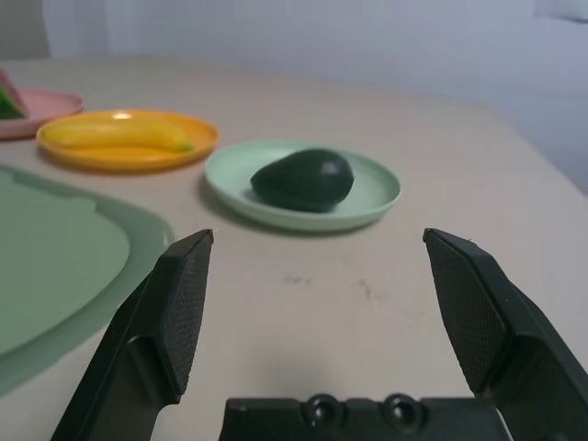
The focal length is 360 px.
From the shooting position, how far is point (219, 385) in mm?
160

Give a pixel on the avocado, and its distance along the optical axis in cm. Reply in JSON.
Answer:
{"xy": [303, 179], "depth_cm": 28.1}

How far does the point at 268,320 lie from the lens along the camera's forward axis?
198 millimetres

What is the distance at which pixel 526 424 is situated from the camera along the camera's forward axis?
3.01 inches

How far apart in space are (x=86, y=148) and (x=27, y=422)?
0.312 m

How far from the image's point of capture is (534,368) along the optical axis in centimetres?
7.5

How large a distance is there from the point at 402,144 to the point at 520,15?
612 millimetres

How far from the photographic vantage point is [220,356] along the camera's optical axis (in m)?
0.174

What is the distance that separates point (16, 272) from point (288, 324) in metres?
0.163

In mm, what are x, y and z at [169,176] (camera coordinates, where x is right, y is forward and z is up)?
(-116, 350, 42)

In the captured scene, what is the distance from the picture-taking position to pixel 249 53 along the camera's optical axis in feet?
3.254

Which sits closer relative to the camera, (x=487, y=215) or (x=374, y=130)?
(x=487, y=215)

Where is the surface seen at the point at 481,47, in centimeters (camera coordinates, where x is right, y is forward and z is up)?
(46.7, 86.6, 41.9)

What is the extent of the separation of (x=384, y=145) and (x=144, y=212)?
0.342 metres

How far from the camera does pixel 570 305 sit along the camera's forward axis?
0.231m

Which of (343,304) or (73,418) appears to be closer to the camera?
(73,418)

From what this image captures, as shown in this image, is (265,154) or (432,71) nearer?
(265,154)

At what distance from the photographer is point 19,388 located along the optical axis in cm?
15.1
